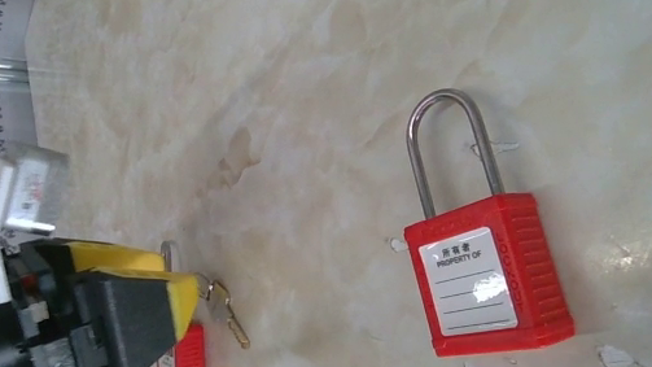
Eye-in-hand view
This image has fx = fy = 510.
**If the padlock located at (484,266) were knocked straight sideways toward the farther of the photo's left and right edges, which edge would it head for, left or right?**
left

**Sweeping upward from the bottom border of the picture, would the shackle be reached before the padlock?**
no

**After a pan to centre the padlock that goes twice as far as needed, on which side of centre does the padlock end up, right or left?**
left

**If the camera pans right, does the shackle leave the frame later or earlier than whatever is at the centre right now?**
later

